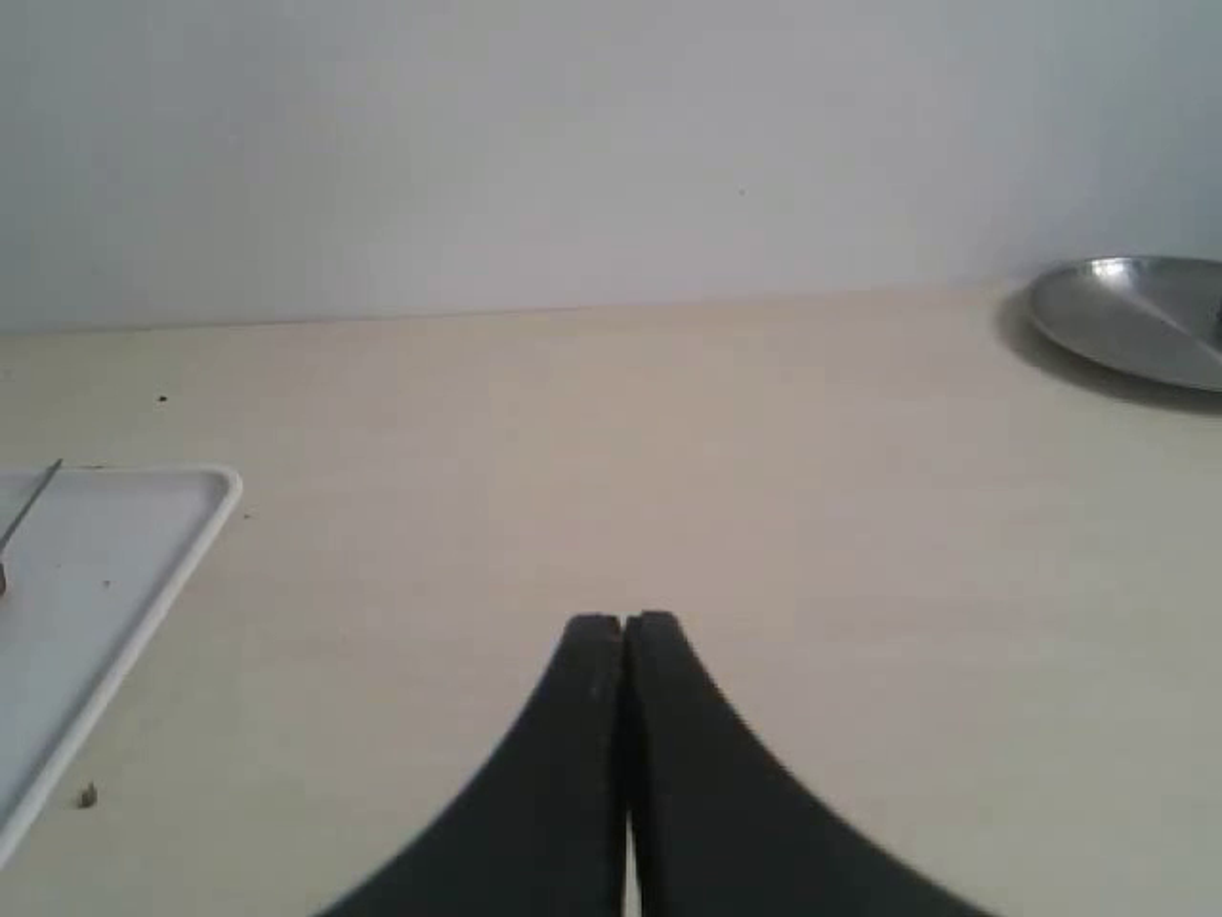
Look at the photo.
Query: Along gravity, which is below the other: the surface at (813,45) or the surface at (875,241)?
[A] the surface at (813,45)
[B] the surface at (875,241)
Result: B
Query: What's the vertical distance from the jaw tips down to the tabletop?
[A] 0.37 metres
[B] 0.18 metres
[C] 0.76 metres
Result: B
